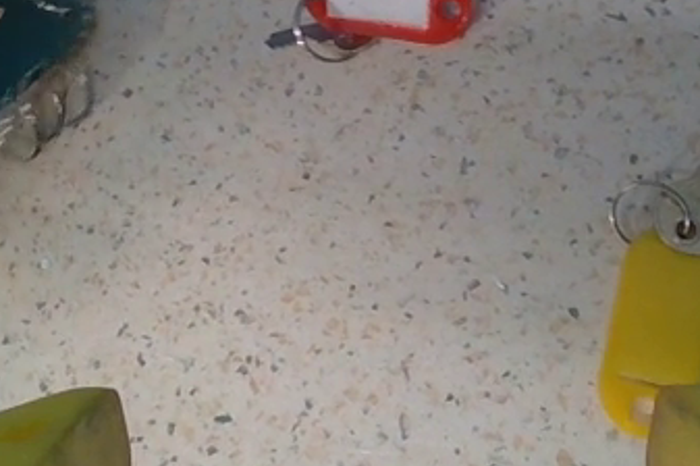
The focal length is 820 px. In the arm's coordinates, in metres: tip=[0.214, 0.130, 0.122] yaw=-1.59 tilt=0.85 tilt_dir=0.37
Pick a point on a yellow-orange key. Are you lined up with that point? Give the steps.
Yellow-orange key: pixel (665, 311)
Spot straight below the gripper: (575, 404)
Gap right in the picture: about 0.024 m
Gap up in the picture: about 0.020 m
Picture right, in the arm's axes = (cos(yaw), sin(yaw)) = (cos(-1.59), sin(-1.59)) = (-0.019, -1.000)
Picture up, in the arm's axes = (-sin(yaw), cos(yaw)) = (1.000, -0.019)
Move = gap right * picture right + gap up * picture up = 0.024 * (-0.019, -1.000) + 0.020 * (1.000, -0.019) = (0.020, -0.024) m
Target = tip + move = (0.214, 0.130) + (0.020, -0.024) = (0.234, 0.106) m
Distance to move = sqrt(0.020^2 + (-0.024)^2) = 0.031 m
Lined up (within 0.02 m)? 0.031 >= 0.02, so no
